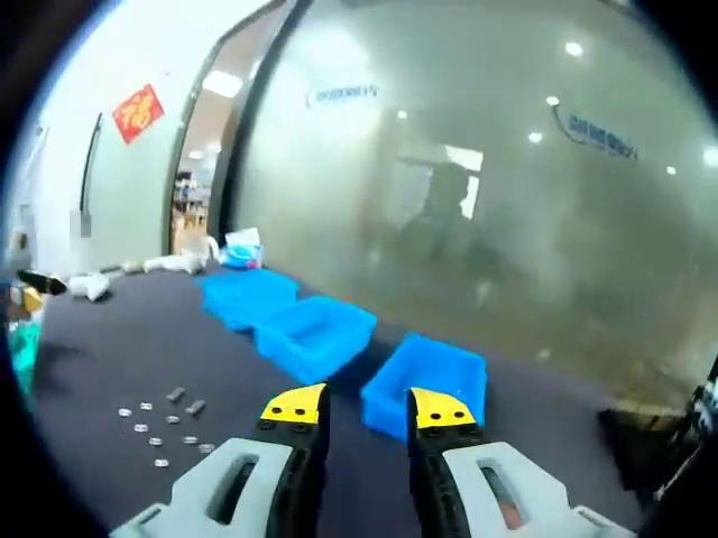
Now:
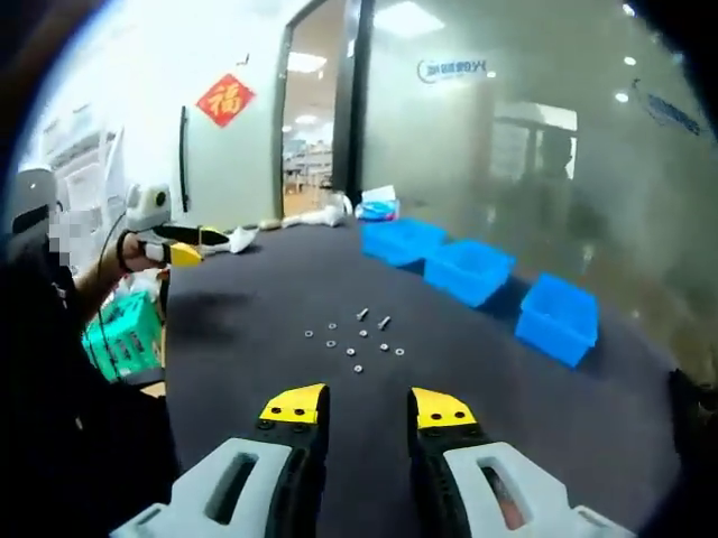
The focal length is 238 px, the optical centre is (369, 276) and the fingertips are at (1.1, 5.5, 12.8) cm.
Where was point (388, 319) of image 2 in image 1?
[203, 404]
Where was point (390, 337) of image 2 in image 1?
[202, 428]
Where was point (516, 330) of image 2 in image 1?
[363, 417]
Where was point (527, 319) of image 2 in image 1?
[376, 408]
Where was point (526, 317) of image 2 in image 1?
[374, 405]
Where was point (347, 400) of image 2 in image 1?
[153, 494]
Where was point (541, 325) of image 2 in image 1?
[391, 414]
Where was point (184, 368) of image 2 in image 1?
out of view
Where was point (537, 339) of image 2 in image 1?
[387, 427]
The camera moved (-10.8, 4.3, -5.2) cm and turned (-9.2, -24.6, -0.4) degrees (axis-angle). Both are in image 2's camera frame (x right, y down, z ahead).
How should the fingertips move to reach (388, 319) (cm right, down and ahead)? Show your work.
Match in image 1: (203, 404)
Lens distortion: too large to triangulate
Depth by eye ≈ 30.6 cm
Right of the camera = (x − centre x) × depth / focal length = (388 − 369) × 30.6 / 238 = 2.4 cm
Down from the camera = (y − centre y) × depth / focal length = (319 − 276) × 30.6 / 238 = 5.5 cm
Offset = (right, down, depth) − fingertips = (2.4, 5.5, 30.6) − (1.1, 5.5, 12.8) = (1.3, 0.0, 17.8) cm
Is that point where the fingertips would close? no
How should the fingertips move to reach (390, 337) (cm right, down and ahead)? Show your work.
Match in image 1: (202, 428)
Lens distortion: too large to triangulate
Depth by eye ≈ 27.6 cm
Right of the camera ≈ 2.5 cm
Down from the camera ≈ 7.3 cm
Offset = (right, down, depth) − fingertips = (2.5, 7.3, 27.6) − (1.1, 5.5, 12.8) = (1.4, 1.8, 14.8) cm
Is that point where the fingertips would close? no
